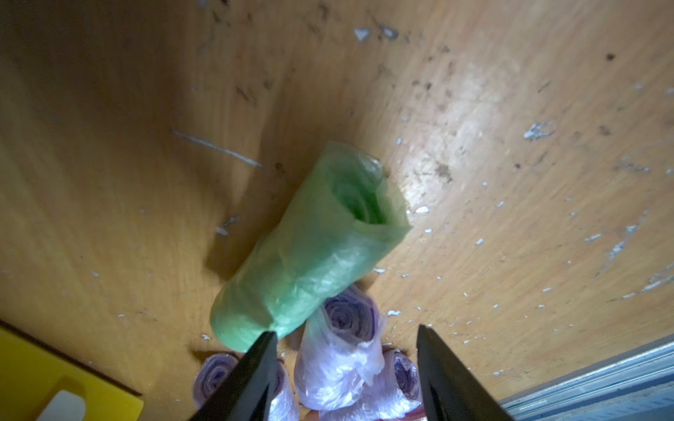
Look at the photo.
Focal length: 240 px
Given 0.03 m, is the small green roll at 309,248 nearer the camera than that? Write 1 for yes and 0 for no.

0

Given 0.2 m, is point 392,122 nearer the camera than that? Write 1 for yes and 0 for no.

1

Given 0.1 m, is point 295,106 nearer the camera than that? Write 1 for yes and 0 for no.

1

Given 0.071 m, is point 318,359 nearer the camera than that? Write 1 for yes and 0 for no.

0

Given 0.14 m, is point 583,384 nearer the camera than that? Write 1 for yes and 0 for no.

0

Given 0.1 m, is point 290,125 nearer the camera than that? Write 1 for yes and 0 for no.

1

